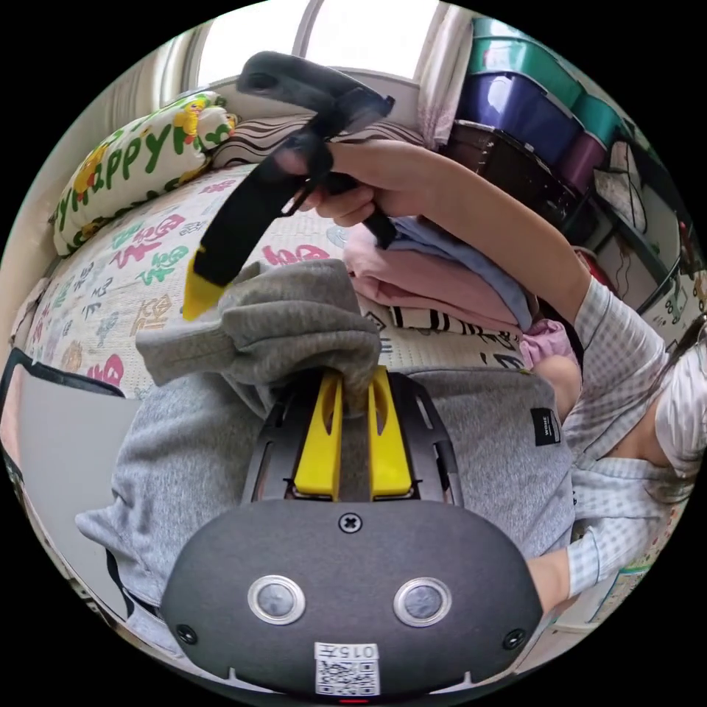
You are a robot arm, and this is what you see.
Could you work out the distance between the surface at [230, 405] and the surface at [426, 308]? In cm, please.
27.0
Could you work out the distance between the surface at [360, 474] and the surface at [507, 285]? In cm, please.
34.8
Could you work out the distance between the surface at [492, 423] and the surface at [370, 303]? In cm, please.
22.4
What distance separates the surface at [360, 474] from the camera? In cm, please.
17.0
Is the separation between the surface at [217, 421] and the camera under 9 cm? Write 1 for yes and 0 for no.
0
